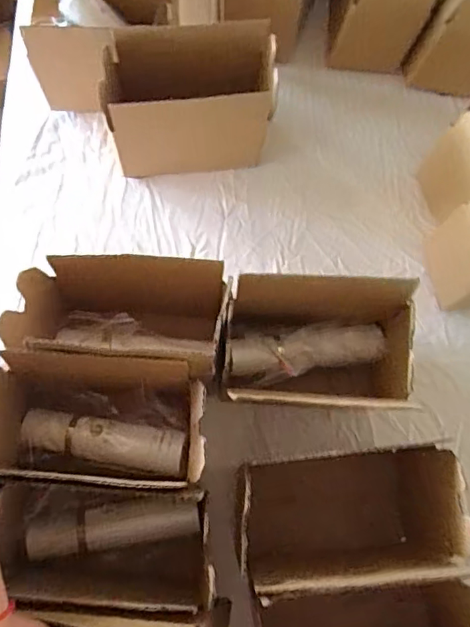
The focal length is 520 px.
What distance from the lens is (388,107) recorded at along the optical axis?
73.5 centimetres

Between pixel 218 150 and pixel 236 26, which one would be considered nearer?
pixel 236 26

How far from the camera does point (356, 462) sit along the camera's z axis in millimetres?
578

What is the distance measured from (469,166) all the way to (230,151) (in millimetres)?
273

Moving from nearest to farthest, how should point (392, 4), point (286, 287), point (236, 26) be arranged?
point (286, 287) < point (236, 26) < point (392, 4)

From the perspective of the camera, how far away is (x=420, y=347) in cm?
65.3

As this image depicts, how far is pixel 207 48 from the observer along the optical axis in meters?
0.59

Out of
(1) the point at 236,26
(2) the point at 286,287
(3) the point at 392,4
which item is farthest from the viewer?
(3) the point at 392,4

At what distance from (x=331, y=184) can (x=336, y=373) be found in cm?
25.6

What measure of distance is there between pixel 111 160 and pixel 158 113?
17.9 centimetres

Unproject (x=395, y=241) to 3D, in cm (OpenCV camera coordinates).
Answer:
(20.7, -9.5, 68.7)

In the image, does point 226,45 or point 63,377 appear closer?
point 63,377

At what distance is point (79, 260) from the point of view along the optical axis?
1.626 ft

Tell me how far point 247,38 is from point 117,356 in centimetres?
38.8

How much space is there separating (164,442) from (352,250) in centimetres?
34.3

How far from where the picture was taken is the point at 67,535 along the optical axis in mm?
527

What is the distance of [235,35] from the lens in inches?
22.53

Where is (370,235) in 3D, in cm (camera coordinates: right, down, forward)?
(17.5, -10.4, 69.0)

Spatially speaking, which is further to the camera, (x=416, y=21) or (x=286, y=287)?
(x=416, y=21)

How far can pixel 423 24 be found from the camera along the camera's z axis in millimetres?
655

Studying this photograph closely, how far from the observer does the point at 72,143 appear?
0.71 m

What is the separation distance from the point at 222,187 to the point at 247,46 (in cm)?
17.9

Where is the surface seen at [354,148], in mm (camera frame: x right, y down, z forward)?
(165, -229, 720)
